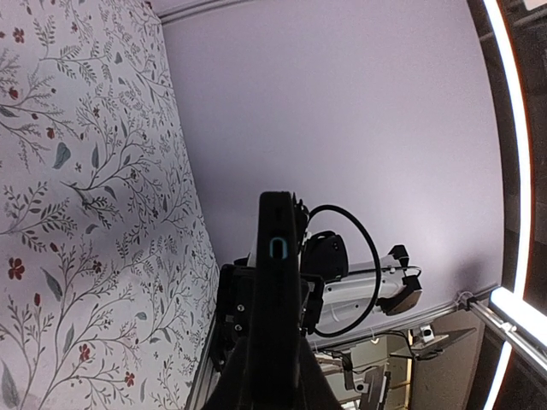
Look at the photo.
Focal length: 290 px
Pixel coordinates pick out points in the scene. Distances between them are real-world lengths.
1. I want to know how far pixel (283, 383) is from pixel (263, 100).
About 70.1 cm
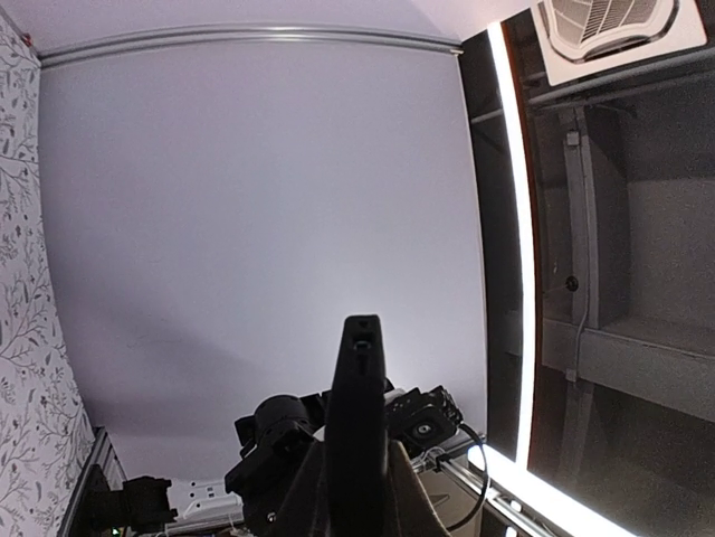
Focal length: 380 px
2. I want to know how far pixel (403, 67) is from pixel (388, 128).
About 16.1 cm
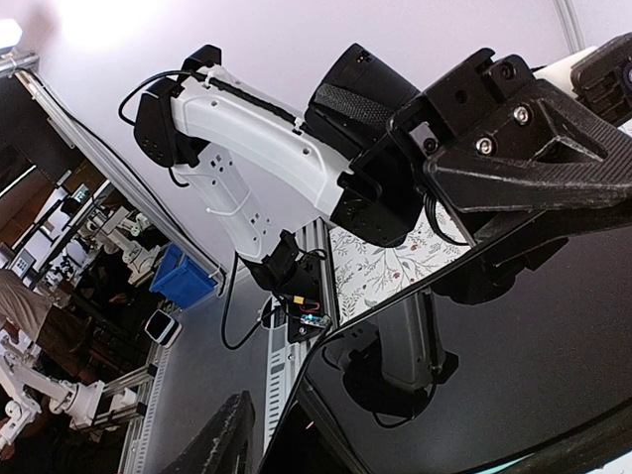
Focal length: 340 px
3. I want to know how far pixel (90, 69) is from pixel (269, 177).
About 45.9 cm
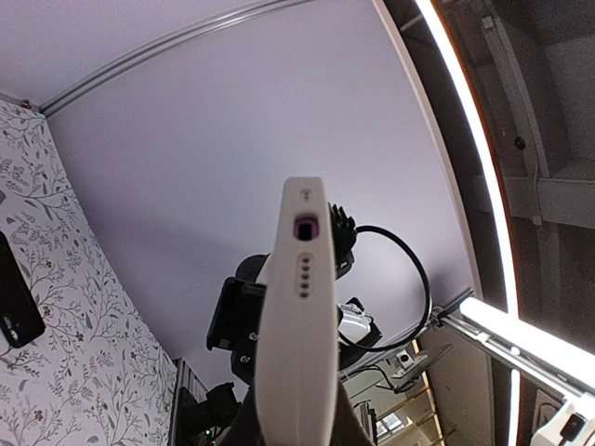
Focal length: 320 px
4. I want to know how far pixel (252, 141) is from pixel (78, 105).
About 45.2 cm
